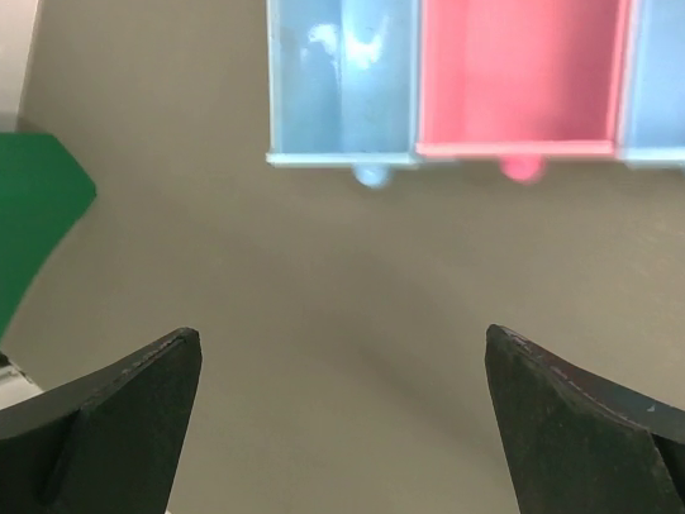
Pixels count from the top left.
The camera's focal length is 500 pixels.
Question: Tell me the distance between the camera and pixel 191,108.
[A] 0.61 metres
[B] 0.20 metres
[C] 0.11 metres
[D] 0.35 metres
Answer: [D] 0.35 metres

Question: Between pixel 295,91 and pixel 332,474, how far is it?
[A] 0.46 metres
[B] 0.26 metres
Answer: [B] 0.26 metres

Question: distance from camera to pixel 32,18?
[A] 0.59 metres
[B] 0.27 metres
[C] 0.40 metres
[D] 0.18 metres
Answer: [C] 0.40 metres

Question: How far away from the viewer does pixel 332,474 sit?
[A] 0.17 metres
[B] 1.49 metres
[C] 0.36 metres
[D] 0.73 metres
Answer: [C] 0.36 metres

Question: What's nearer the camera in this picture, pixel 627,384 or pixel 246,161?
[A] pixel 627,384
[B] pixel 246,161
Answer: [A] pixel 627,384

Question: camera to pixel 14,199 distance pls
[A] 0.35 metres
[B] 0.51 metres
Answer: [A] 0.35 metres

Question: How far into the scene is pixel 295,91, counting from the camera?
[A] 0.26 metres
[B] 0.13 metres
[C] 0.18 metres
[D] 0.09 metres
Answer: [A] 0.26 metres

Question: Not the pixel distance, the real one: how far is pixel 32,18 from pixel 14,199?
[A] 0.28 metres
[B] 0.16 metres
Answer: [B] 0.16 metres

